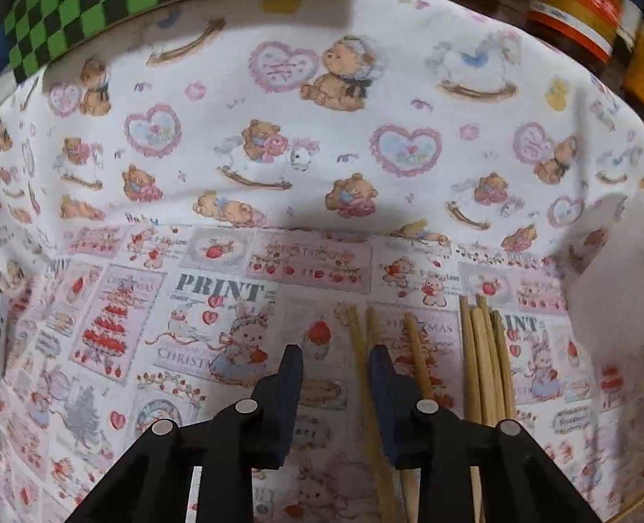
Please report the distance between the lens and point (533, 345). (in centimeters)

13.4

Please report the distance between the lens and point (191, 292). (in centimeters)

14.9

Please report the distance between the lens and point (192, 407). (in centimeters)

11.0

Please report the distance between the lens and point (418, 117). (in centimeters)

11.6

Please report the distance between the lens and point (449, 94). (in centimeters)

10.3

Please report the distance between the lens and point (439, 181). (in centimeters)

14.5

